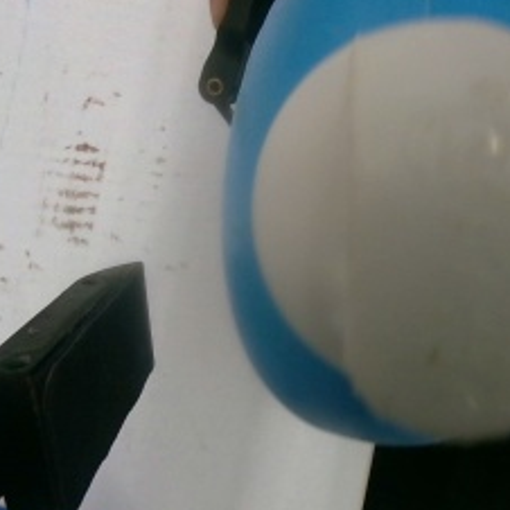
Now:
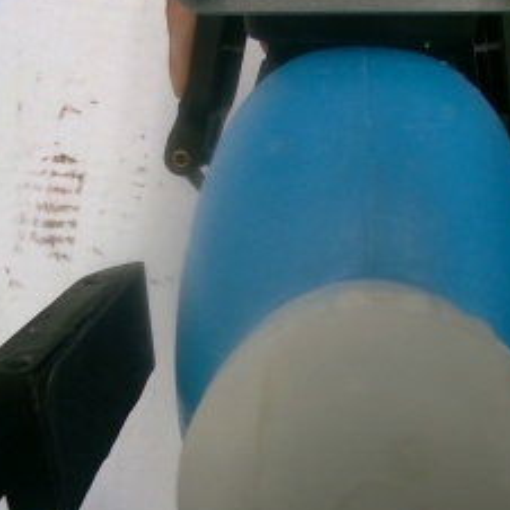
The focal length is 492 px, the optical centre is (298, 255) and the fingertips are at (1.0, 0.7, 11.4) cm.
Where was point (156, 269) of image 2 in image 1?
[169, 257]
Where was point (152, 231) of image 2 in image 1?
[167, 219]
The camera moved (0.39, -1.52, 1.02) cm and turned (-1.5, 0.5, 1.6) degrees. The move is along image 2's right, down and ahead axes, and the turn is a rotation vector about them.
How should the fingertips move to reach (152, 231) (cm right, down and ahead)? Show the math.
Match in image 1: (167, 219)
Lens distortion: small
Without the rotation = (167, 219) rotated by (1.5, -0.5, -1.6) degrees = (161, 210)
Shift in y = 210 - 231 = -21 px
Pixels from centre = 210 - 255 = -45 px
Depth = (focal length * move down - pixels from centre * move ahead) / shift = (492 * (-1.52) - (-45) * 1.02) / (-21) = (-747.84 - (-45.9)) / (-21) = -701.94 / (-21) = 33.4 cm
Right of the camera = (x - centre x) * depth / focal length = (152 - 298) * 33.4 / 492 = -9.9 cm
Down from the camera = (y - centre y) * depth / focal length = (231 - 255) * 33.4 / 492 = -1.6 cm
From the fingertips = (right, down, depth) - fingertips = (-9.9, -1.6, 33.4) - (1.0, 0.7, 11.4) = (-10.9, -2.3, 22.0) cm
Is that point where the fingertips would close? no
